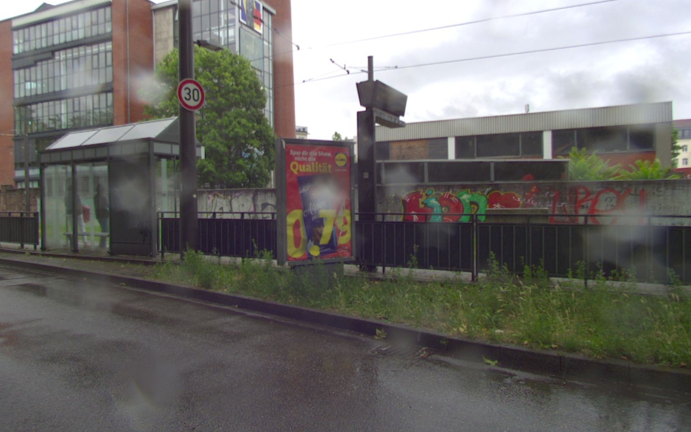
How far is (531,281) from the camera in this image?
7.18 metres

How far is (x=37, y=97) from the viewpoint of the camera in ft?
129

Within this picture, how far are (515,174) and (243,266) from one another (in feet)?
55.1

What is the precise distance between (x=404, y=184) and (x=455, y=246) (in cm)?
1029

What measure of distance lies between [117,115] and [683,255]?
37.8 m

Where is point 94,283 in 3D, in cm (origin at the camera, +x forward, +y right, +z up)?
(897, -488, -127)

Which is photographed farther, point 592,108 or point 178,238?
point 592,108

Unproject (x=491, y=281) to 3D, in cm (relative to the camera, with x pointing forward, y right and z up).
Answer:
(725, 208, -92)

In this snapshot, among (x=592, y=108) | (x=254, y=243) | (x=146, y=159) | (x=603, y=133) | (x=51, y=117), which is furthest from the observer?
(x=51, y=117)

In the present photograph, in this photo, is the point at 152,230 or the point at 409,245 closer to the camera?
the point at 409,245

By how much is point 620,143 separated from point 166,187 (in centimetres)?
2269

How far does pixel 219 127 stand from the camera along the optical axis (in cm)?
3075

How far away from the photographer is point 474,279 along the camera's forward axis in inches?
255

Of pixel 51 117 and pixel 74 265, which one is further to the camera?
pixel 51 117

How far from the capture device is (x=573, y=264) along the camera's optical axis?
6.96 m

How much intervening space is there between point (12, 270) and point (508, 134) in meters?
20.0

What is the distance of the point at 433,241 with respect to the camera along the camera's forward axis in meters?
7.64

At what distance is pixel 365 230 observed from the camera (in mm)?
8096

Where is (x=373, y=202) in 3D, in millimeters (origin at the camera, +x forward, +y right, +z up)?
(8093, 449, 211)

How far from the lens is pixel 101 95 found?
38655mm

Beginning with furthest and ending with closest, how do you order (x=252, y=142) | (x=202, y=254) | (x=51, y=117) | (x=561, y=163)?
(x=51, y=117), (x=252, y=142), (x=561, y=163), (x=202, y=254)

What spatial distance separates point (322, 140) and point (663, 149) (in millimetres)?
18771

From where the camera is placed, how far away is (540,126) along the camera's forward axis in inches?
873
